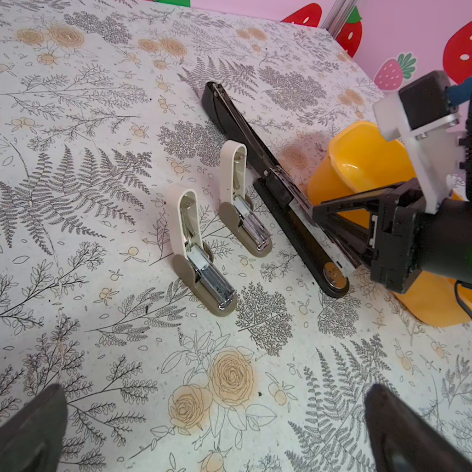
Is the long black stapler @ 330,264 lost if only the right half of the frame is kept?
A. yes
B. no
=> B
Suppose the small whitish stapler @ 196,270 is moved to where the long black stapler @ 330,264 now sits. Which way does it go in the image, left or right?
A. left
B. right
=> B
